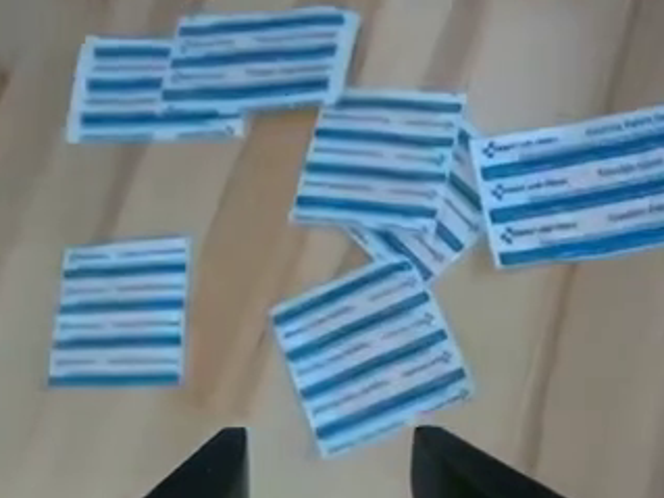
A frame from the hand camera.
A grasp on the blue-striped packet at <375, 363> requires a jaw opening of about sixty millimetres.
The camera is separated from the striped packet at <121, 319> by two hundred eighty-six millimetres.
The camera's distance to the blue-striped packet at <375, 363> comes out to two hundred fifty-four millimetres.
